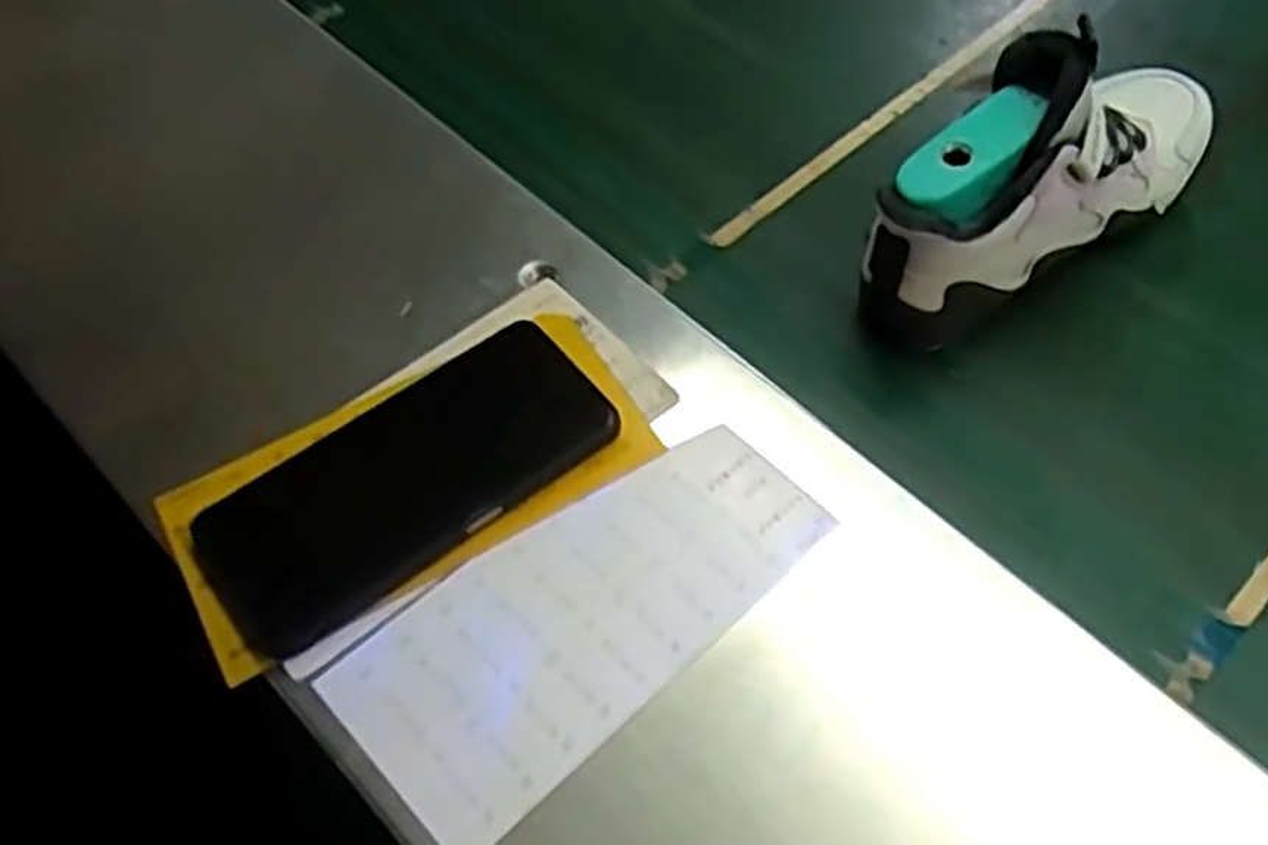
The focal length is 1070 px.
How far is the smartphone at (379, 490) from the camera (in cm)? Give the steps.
Edges: (219, 602), (585, 375)
Actual size parallel to the image plane ≈ 18.3 cm
Apparent size = √((585 − 219)² + (602 − 375)²) = 431 px
Distance from the camera = focal length × actual size / apparent size = 1070 × 18.3 / 431 = 45.4 cm
